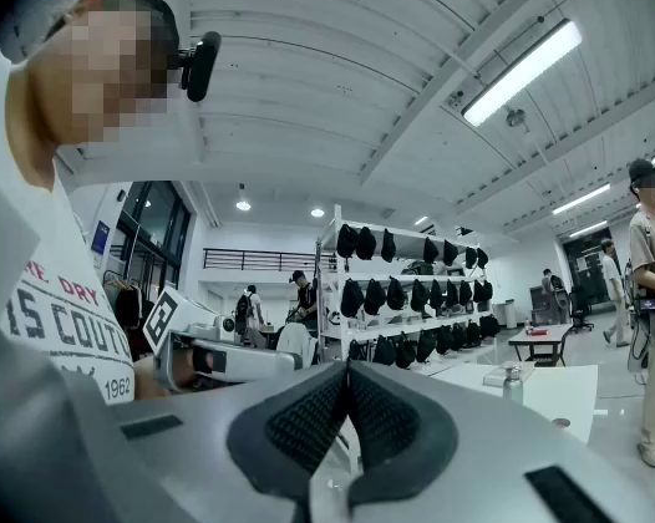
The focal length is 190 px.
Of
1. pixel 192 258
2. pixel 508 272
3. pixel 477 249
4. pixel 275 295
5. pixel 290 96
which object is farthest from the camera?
pixel 275 295

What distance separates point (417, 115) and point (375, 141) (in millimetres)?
580

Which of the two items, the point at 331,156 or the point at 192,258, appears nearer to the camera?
the point at 331,156

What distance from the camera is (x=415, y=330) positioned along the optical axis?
1.316m

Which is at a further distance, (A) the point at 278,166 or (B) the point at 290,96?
(A) the point at 278,166

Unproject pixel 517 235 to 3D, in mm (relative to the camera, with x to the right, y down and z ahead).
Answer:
(5119, -749, 3586)

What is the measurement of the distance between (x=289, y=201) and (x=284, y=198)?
0.189 m

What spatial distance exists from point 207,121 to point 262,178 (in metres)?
0.834

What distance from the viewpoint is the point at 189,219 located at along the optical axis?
5.466 meters

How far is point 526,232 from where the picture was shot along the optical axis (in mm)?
3350

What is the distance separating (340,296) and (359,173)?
175.1cm

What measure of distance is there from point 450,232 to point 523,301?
3604 millimetres

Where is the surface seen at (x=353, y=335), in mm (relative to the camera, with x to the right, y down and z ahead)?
(160, 484, 1163)

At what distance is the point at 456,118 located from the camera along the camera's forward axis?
1338mm

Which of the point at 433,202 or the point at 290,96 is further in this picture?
the point at 433,202

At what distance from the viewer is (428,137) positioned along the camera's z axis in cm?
163.1

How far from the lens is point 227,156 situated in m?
1.827

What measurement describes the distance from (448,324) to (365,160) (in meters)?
1.985

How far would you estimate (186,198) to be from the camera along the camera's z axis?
4.728 m

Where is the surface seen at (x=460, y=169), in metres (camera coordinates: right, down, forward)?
(1.748, -1.263, 2.012)

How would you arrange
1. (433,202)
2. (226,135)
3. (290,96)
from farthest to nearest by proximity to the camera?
1. (433,202)
2. (226,135)
3. (290,96)

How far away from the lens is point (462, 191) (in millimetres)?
2431

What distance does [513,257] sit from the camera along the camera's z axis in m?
3.699
